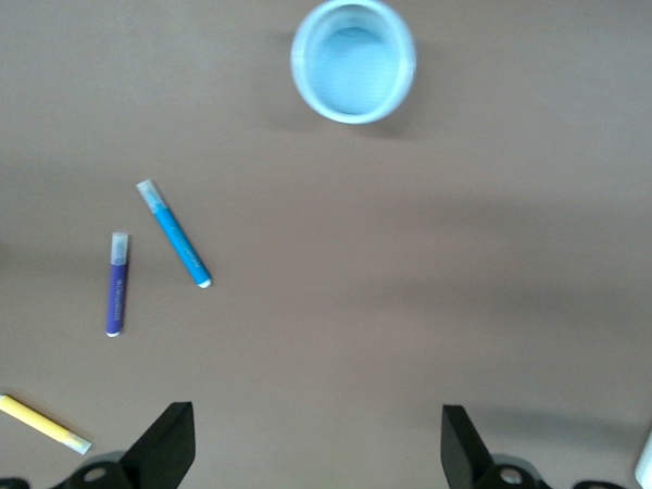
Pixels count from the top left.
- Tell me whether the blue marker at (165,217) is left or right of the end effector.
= left
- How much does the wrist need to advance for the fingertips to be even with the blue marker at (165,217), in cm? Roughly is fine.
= 30
